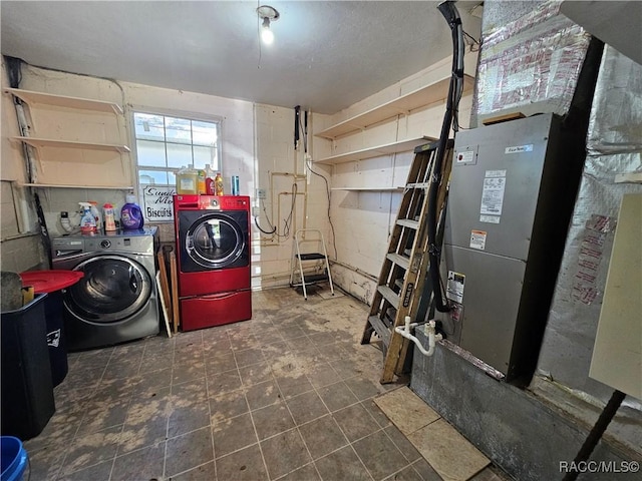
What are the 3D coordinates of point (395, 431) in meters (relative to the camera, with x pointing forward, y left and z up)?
(1.58, -0.44, -1.12)

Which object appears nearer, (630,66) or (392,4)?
(630,66)

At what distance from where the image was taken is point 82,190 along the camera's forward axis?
279 cm

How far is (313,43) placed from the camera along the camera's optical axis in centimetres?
204

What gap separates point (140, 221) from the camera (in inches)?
109

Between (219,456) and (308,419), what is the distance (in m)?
0.52

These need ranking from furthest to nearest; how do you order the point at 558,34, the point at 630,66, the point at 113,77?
the point at 113,77, the point at 558,34, the point at 630,66

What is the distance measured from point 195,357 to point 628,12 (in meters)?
2.85

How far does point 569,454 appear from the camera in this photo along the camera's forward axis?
111 centimetres

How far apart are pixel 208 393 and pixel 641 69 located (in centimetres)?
273

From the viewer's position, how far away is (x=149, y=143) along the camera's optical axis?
305 centimetres

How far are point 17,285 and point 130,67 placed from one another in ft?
7.02

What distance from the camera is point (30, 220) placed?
8.33 feet

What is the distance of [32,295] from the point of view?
1.53 metres

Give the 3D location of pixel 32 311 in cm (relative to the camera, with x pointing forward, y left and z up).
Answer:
(147, 158, -39)

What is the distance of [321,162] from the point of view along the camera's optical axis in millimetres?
3889

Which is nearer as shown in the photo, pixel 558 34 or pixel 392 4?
pixel 558 34

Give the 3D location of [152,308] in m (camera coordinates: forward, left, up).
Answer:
(2.48, 1.55, -0.63)

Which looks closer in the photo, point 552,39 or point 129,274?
point 552,39

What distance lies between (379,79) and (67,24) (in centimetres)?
248

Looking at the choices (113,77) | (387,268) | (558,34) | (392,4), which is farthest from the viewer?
(113,77)

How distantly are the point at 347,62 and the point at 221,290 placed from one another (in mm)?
2447

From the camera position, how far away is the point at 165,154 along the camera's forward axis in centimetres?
312
